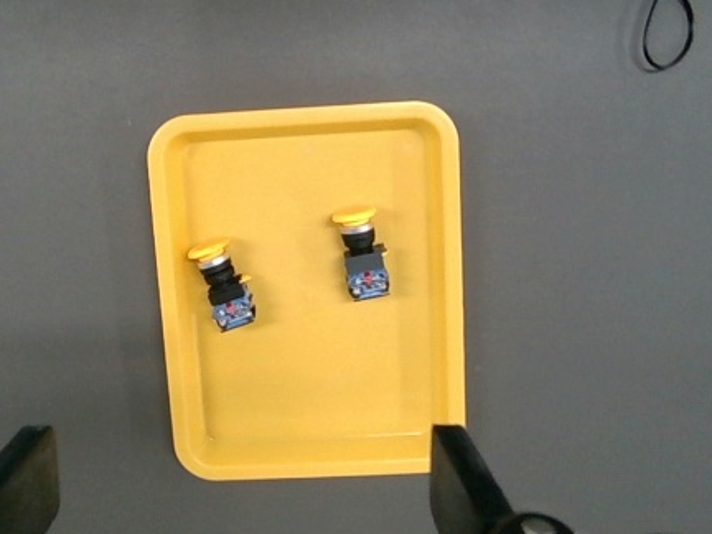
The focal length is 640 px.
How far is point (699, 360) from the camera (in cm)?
58.1
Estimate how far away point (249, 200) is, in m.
0.581
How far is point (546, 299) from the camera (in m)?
0.580
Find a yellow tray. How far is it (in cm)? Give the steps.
Location: (337, 384)
Opposite edges: (301, 109), (316, 475)
Span in the image = sqrt((316 - 301)^2 + (475 - 109)^2) = 366 px
Physical span ≈ 33.3 cm
Depth = focal length * physical span / span in the image = 640 * 33.3 / 366 = 58.2 cm
